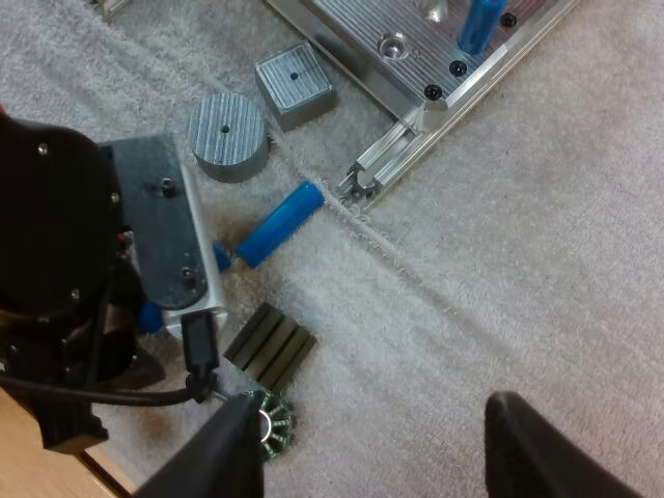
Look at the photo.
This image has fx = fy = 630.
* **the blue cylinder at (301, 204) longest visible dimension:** 2.6 in
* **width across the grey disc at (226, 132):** 1.9 in
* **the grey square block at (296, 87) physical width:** 1.6 in
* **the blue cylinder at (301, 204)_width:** 0.7 in
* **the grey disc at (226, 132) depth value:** 15.8 in
